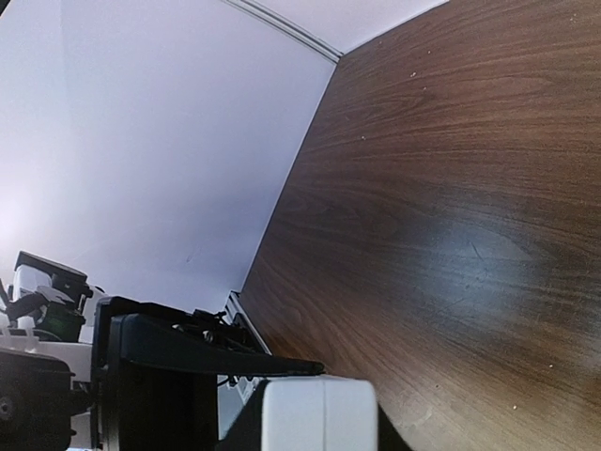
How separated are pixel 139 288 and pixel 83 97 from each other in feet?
1.641

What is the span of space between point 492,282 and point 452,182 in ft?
0.420

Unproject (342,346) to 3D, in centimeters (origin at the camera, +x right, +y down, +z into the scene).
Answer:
(4.8, 15.7, 38.6)

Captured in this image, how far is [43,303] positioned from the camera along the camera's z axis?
0.173 metres

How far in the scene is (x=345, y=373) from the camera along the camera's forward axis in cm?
35.9

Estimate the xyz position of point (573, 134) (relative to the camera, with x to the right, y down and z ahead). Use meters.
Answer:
(0.242, -0.080, 0.208)

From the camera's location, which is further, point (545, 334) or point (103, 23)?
point (103, 23)

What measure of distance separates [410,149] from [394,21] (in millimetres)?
401

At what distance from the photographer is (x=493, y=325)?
0.749 feet

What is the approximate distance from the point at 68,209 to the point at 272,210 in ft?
1.735

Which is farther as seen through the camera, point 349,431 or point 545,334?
point 545,334

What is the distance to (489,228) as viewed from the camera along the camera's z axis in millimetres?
267

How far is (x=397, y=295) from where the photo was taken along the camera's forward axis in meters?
0.341

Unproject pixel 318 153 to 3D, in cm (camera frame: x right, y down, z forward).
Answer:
(2.9, -15.0, 67.1)

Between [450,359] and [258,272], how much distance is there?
20.48 inches

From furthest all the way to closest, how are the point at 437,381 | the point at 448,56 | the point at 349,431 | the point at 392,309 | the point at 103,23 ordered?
1. the point at 103,23
2. the point at 448,56
3. the point at 392,309
4. the point at 437,381
5. the point at 349,431

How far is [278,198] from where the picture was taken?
0.784 m

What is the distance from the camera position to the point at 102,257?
67.4 cm

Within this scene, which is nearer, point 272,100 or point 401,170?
point 401,170

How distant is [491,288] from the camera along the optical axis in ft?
0.799

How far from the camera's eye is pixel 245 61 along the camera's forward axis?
747 mm

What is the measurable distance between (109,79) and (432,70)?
27.80 inches

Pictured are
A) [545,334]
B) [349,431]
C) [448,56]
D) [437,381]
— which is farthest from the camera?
[448,56]
